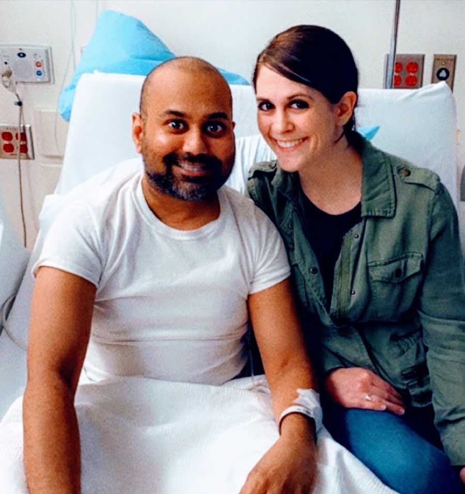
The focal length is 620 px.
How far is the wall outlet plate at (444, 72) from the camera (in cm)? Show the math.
Endpoints: (455, 54), (451, 89)
True size ≈ 11.7 cm
Size in the image = √((455 − 451)² + (89 − 54)²) = 35 px
Distance from the camera = focal length × true size / size in the image = 620 × 11.7 / 35 = 207.3 cm
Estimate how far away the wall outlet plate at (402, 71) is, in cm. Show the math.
Endpoints: (383, 70), (423, 70)
True size ≈ 13.3 cm
Size in the image = 423 − 383 = 40 px
Distance from the camera = focal length × true size / size in the image = 620 × 13.3 / 40 = 206.2 cm
